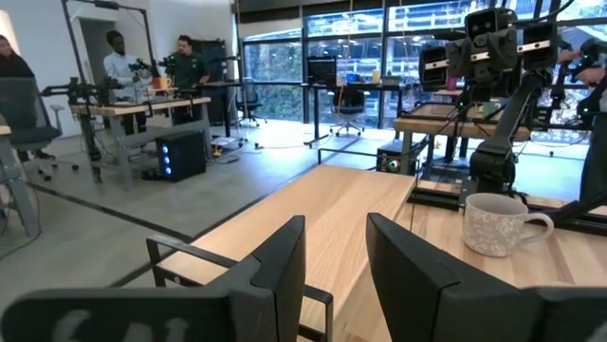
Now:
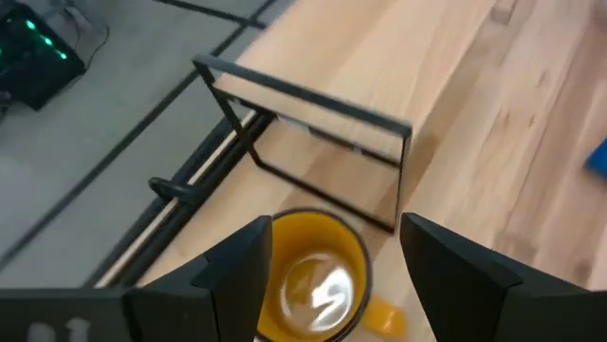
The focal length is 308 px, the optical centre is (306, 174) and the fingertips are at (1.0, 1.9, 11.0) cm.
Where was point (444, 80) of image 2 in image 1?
[357, 274]
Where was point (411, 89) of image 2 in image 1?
[334, 274]
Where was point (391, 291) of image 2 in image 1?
out of view
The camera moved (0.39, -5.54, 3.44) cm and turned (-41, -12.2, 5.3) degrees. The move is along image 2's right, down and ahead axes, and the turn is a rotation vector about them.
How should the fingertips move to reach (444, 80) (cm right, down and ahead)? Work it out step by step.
Match in image 1: (357, 274)
Lens distortion: small
With the camera's turn undone = (357, 274) rotated by (41, 12.2, -5.3) degrees = (433, 32)
Parallax in y = 32 - 80 = -48 px
Pixels from centre = 32 - 174 = -142 px
Depth = (focal length * move down - pixels from centre * move ahead) / parallax = (308 * (-5.54) - (-142) * 3.44) / (-48) = (-1706.32 - (-488.48)) / (-48) = -1217.84 / (-48) = 25.4 cm
Right of the camera = (x - centre x) * depth / focal length = (444 - 306) * 25.4 / 308 = 11.4 cm
Down from the camera = (y - centre y) * depth / focal length = (80 - 174) * 25.4 / 308 = -7.8 cm
From the fingertips = (right, down, depth) - fingertips = (11.4, -7.8, 25.4) - (1.0, 1.9, 11.0) = (10.4, -9.7, 14.4) cm
Is that point where the fingertips would close? no
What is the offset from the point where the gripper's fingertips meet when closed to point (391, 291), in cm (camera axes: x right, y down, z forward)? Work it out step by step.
Match in image 1: out of view, so can't triangulate
Depth ≈ 31.4 cm
Right of the camera = (x - centre x) * depth / focal length = (391 - 306) * 31.4 / 308 = 8.7 cm
Down from the camera = (y - centre y) * depth / focal length = (291 - 174) * 31.4 / 308 = 11.9 cm
From the fingertips = (right, down, depth) - fingertips = (8.7, 11.9, 31.4) - (1.0, 1.9, 11.0) = (7.7, 10.0, 20.4) cm
Is that point where the fingertips would close? no
